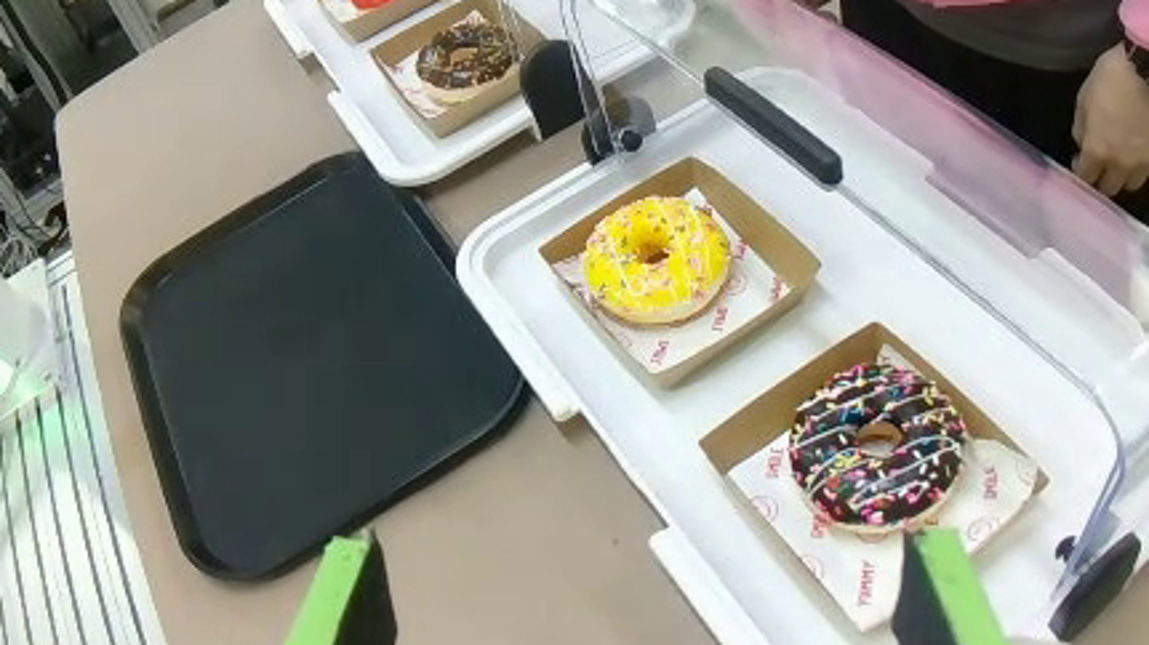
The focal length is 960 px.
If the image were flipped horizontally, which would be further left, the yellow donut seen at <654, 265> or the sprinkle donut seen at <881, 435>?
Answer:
the sprinkle donut
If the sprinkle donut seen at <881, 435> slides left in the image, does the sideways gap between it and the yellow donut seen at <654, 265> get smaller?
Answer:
yes
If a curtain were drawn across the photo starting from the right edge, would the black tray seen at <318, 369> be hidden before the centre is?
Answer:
no
